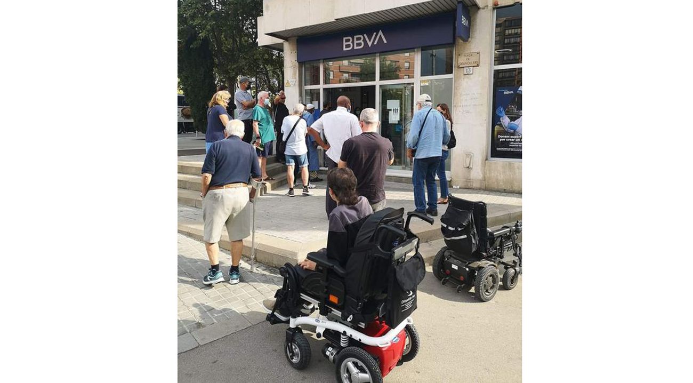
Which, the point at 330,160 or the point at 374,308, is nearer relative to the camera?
the point at 374,308

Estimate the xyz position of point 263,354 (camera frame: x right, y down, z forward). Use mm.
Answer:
(-637, 1251, 3492)

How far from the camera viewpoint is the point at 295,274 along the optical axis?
348cm

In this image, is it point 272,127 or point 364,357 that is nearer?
point 364,357

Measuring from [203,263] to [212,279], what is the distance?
758mm

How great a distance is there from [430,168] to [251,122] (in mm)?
4037

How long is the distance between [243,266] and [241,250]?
0.53m

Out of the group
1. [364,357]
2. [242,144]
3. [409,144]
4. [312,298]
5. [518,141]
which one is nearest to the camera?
[364,357]

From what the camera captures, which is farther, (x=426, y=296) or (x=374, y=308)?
(x=426, y=296)

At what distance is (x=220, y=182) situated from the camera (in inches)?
180

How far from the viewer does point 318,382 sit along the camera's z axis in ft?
10.2

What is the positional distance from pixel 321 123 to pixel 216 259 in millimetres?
2756

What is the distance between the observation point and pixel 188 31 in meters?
20.1

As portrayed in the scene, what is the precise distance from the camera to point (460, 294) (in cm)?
473

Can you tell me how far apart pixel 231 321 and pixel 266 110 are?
5.72 metres

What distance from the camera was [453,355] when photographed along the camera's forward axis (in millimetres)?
3457

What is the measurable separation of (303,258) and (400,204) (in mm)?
3420

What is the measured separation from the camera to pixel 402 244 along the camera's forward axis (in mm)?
2906

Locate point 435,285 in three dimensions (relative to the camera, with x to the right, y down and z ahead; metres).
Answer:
(0.98, 1.03, 4.98)

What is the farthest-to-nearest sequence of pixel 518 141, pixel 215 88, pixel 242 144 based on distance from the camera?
1. pixel 215 88
2. pixel 518 141
3. pixel 242 144

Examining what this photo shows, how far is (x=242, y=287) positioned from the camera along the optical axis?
187 inches

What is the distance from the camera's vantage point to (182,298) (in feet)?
14.7

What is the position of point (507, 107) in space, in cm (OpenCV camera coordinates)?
(328, -171, 924)
